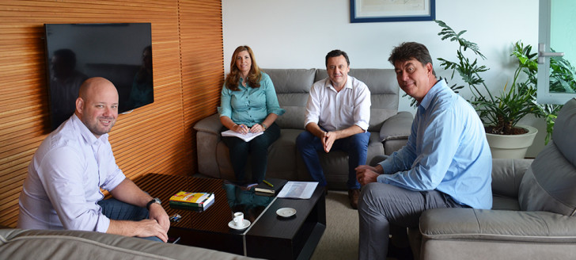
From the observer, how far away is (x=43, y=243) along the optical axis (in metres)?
1.04

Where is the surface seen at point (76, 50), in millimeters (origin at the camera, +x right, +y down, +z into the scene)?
(-1226, -461, 2887)

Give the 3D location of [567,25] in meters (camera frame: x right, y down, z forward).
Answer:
(2.11, -0.78, 3.75)

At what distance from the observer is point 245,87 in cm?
409

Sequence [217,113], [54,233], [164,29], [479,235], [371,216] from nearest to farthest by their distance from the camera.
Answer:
[54,233] < [479,235] < [371,216] < [164,29] < [217,113]

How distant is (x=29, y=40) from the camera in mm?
2711

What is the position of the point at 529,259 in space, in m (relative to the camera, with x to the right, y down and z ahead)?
(0.93, 0.50, 1.92)

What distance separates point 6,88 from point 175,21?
175cm

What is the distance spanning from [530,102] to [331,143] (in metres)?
1.81

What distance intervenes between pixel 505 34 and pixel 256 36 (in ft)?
7.54

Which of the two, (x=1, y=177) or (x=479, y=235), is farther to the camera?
(x=1, y=177)

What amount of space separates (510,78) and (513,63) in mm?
138

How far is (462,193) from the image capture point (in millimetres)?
2262

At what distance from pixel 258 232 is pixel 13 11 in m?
1.72

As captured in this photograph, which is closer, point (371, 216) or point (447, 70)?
point (371, 216)

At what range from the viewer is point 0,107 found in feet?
8.44

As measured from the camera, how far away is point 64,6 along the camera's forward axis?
117 inches

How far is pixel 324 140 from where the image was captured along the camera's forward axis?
3518 millimetres

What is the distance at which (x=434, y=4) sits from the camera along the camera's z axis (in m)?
4.40

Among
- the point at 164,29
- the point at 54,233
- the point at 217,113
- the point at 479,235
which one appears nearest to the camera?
the point at 54,233

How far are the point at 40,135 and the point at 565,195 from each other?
2.68 meters

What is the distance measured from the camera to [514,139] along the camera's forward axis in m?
3.94

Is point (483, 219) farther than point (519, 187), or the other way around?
point (519, 187)
